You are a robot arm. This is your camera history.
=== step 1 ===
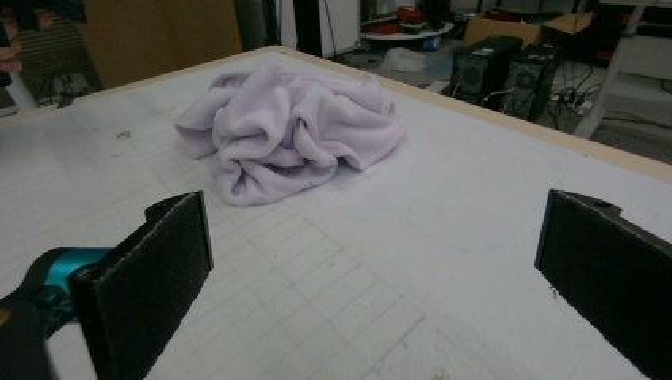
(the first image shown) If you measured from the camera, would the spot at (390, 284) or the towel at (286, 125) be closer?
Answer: the spot at (390, 284)
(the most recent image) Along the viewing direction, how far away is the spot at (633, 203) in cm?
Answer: 28.6 centimetres
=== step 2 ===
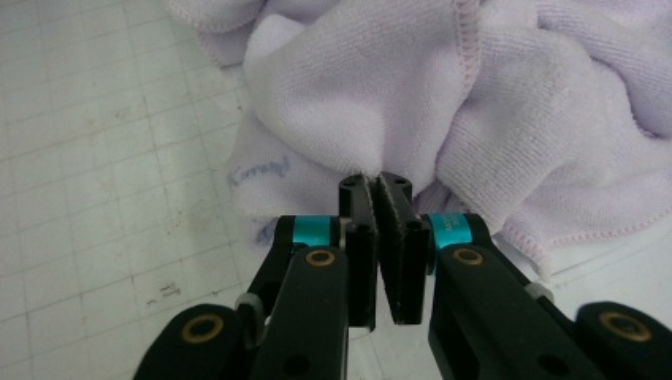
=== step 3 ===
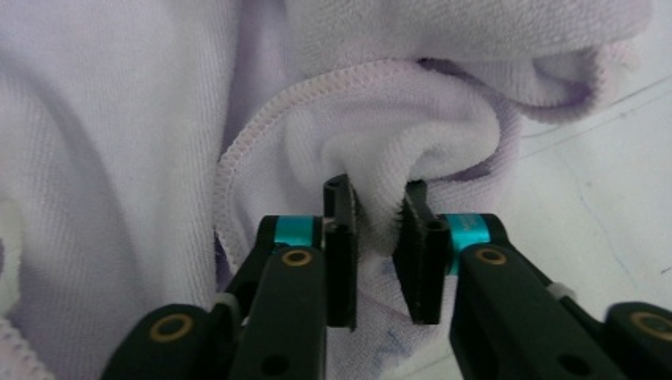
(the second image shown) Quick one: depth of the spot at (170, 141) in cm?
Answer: 17.3 centimetres
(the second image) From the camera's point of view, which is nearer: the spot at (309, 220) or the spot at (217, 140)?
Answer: the spot at (309, 220)
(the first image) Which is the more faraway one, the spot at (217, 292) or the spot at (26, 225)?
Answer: the spot at (26, 225)
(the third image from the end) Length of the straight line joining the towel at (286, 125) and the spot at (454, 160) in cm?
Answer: 17.3 centimetres
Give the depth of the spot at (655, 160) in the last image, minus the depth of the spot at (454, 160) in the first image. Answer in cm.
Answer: -22.9 centimetres
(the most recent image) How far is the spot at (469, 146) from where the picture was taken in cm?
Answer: 9.5 centimetres
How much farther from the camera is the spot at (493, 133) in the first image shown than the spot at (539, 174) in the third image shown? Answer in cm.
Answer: 27.0 centimetres
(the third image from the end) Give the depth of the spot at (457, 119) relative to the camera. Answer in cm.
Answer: 42.6 centimetres
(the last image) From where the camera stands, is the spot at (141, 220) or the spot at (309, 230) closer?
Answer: the spot at (309, 230)
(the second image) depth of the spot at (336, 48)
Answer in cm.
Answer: 9.6 centimetres
